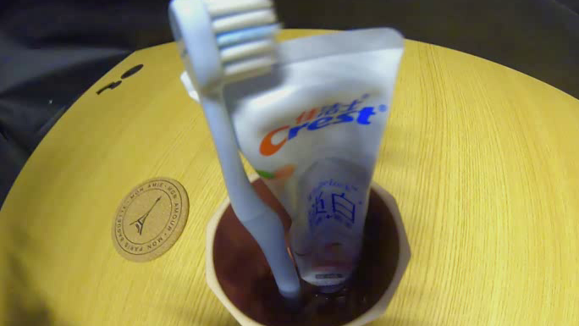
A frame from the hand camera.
(1) Which of the point at (102, 319) and the desktop at (515, 271) is at the front, depth-wise? Use a full sentence.
Solution: The point at (102, 319) and the desktop at (515, 271) differ in depth, and the closer of them is the desktop at (515, 271).
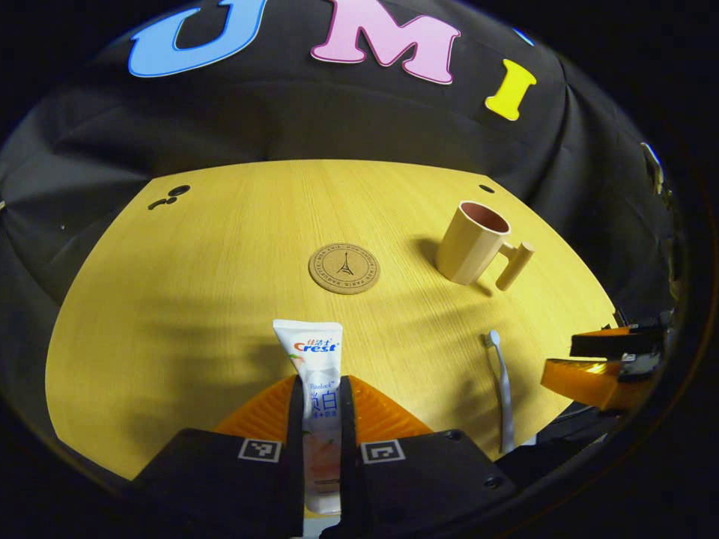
(2) Which of the point at (182, 370) and the cup at (473, 241) is at the front, depth-wise? Use a full sentence.
Solution: The point at (182, 370) and the cup at (473, 241) differ in depth, and the closer of them is the point at (182, 370).
